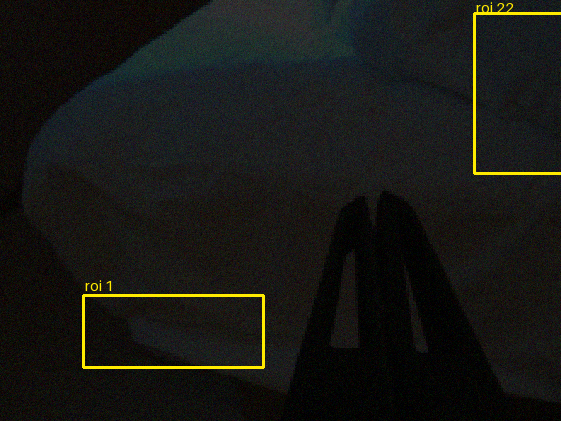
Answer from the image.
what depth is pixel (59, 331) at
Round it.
103 centimeters.
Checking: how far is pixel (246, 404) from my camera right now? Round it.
75 centimeters.
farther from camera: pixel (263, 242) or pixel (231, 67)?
Pixel (231, 67).
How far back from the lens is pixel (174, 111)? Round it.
49 centimeters.
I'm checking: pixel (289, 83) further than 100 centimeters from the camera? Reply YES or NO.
NO.
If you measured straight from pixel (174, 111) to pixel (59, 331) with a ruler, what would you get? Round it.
74 centimeters.
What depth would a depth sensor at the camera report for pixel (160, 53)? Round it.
63 centimeters.
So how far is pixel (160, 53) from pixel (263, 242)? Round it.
32 centimeters.
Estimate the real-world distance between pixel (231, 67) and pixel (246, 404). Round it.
52 centimeters.
